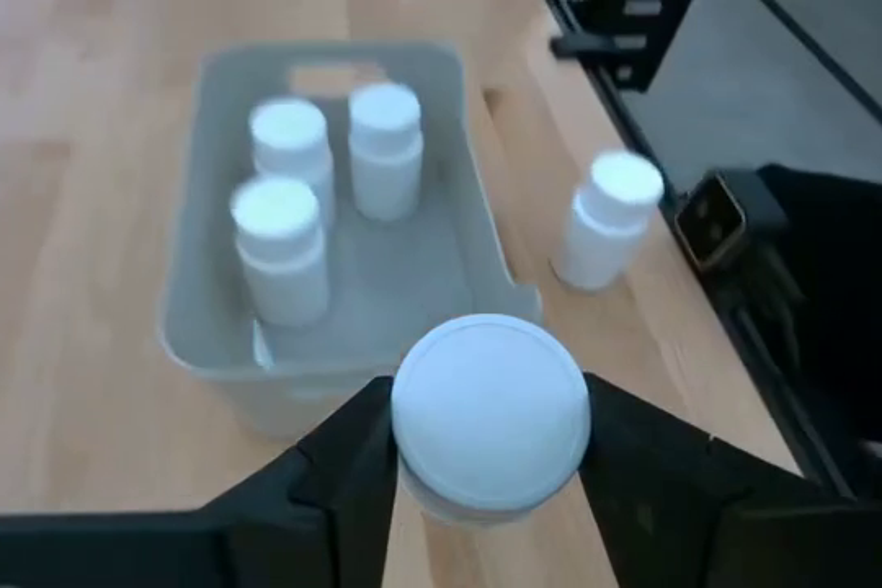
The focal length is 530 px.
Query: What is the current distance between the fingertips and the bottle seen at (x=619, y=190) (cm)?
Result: About 17.5 centimeters straight-line.
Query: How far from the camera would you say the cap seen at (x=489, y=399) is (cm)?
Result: Its depth is about 9.3 centimeters.
